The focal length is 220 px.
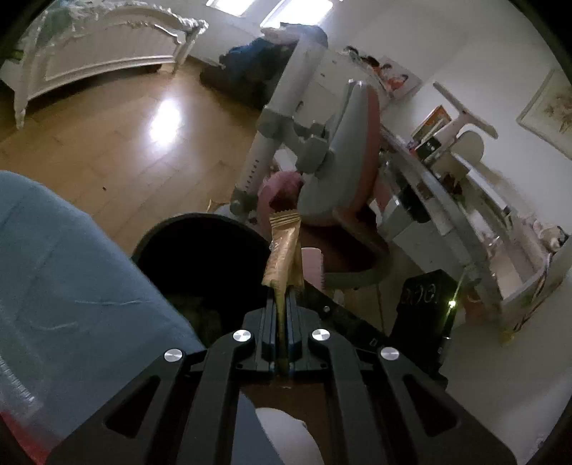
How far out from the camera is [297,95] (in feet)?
1.651

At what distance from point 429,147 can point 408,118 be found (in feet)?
3.933

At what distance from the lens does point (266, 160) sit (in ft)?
2.116

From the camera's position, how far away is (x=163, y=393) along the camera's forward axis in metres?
0.045

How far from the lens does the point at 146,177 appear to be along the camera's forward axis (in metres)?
0.867

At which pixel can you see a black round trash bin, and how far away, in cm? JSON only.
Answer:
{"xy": [200, 258], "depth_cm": 42.8}

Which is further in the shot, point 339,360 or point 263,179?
point 263,179

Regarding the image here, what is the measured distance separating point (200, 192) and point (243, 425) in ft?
3.484

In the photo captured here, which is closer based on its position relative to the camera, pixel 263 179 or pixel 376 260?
pixel 376 260

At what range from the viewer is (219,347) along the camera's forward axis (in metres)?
0.070

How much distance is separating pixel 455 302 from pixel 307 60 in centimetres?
58.1

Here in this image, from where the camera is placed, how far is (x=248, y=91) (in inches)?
81.22

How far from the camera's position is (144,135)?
99.8cm

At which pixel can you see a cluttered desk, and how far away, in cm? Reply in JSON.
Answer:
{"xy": [447, 200], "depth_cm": 22.6}

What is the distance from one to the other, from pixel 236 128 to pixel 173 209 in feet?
3.769

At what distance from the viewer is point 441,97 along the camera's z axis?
4.182 feet

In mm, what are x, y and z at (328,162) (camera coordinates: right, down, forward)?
(115, -189, 508)

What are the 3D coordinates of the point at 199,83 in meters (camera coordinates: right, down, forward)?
(-0.906, -1.726, 1.882)

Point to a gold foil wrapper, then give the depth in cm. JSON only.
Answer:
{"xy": [284, 250], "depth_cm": 12.9}

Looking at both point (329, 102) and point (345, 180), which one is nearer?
point (345, 180)

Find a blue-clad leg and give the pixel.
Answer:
(64,271)

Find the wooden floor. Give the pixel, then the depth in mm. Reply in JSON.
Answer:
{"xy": [107, 150], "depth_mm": 777}
